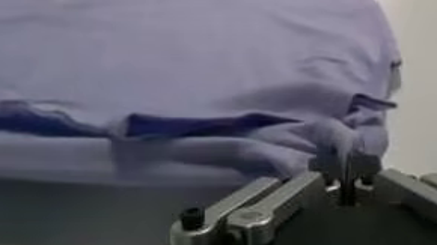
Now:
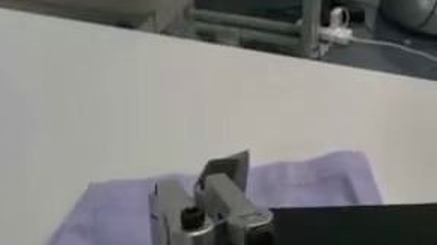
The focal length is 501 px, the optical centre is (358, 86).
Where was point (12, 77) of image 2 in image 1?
out of view
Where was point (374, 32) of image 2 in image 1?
hidden
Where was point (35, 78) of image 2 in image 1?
out of view
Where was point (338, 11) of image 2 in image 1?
out of view
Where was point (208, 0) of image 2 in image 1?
out of view
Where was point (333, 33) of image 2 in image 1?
hidden
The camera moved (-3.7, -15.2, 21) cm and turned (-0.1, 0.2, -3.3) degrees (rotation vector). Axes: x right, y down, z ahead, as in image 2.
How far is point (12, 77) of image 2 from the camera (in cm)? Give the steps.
Same point in image 1: out of view, so can't triangulate
Estimated depth ≈ 33.0 cm
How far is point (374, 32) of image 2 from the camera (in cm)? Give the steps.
Same point in image 1: hidden, so can't triangulate
Estimated depth ≈ 217.4 cm
